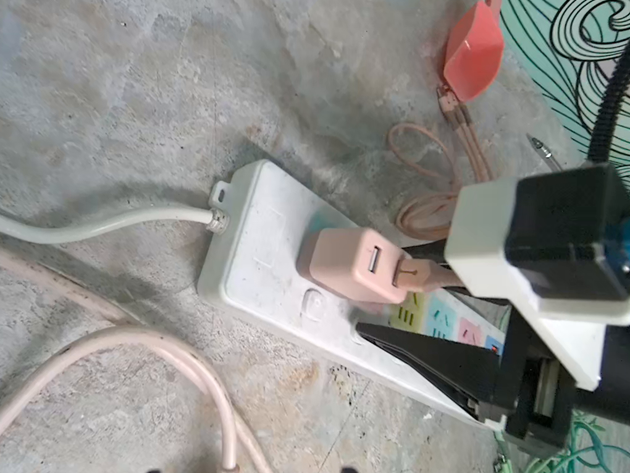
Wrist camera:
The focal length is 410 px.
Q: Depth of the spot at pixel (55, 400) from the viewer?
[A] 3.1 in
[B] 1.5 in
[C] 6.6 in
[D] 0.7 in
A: C
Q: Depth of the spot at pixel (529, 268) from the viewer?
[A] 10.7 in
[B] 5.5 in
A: B
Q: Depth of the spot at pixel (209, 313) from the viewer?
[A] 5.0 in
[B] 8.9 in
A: B
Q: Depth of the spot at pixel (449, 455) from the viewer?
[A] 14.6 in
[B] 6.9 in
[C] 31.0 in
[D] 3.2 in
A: A
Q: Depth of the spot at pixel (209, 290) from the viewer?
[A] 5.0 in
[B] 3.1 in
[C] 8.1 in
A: C
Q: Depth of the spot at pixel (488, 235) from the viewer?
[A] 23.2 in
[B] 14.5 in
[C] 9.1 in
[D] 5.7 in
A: D
